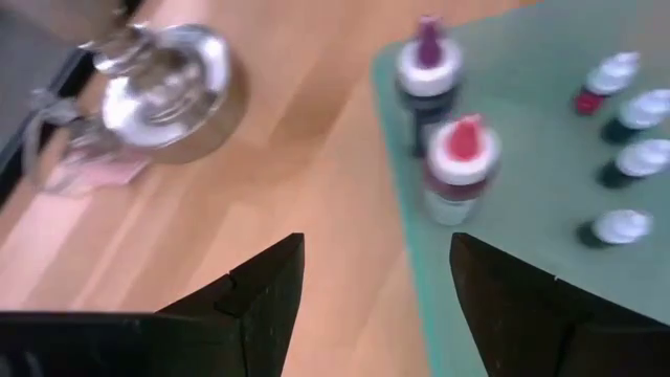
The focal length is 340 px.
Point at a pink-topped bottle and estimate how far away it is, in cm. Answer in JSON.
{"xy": [464, 146], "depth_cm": 14.3}
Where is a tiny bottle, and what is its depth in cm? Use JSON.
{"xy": [610, 78], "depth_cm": 20.4}
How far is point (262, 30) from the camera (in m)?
0.334
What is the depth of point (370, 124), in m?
0.277
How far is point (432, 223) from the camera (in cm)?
24.3
